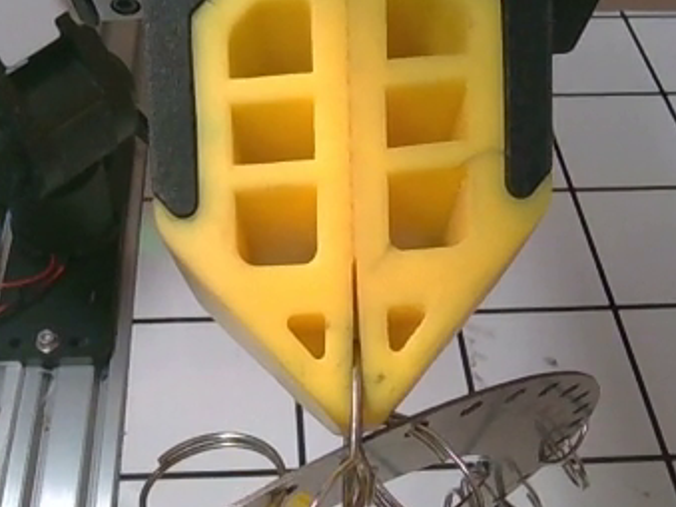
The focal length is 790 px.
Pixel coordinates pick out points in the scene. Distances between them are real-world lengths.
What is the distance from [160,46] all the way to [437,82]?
36 mm

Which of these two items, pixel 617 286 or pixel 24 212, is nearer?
pixel 24 212

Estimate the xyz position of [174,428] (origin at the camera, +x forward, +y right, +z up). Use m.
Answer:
(0.430, -0.091, -0.097)

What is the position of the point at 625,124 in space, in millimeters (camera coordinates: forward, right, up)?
(614, 216, 97)

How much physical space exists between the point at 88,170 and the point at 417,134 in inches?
14.39

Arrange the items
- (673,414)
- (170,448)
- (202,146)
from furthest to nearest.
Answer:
(673,414)
(170,448)
(202,146)

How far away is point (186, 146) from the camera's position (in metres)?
0.10

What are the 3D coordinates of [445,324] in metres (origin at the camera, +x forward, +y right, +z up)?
(0.105, 0.014, -0.009)

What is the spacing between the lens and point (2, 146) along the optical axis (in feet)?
1.29

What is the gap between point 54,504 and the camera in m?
0.40

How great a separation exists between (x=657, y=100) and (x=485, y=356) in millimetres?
287

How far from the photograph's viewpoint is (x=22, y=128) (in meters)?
0.39

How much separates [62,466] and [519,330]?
0.911ft

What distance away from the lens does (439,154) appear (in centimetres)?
10.4

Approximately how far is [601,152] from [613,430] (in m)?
0.23

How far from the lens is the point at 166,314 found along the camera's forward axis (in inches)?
18.73

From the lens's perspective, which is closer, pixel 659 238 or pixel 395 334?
pixel 395 334

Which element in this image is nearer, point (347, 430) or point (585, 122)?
point (347, 430)

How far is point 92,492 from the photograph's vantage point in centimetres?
40.3

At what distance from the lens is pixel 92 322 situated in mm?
460

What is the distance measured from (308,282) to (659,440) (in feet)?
1.33

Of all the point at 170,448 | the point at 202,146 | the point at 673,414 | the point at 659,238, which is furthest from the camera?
the point at 659,238

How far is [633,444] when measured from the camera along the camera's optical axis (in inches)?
17.57
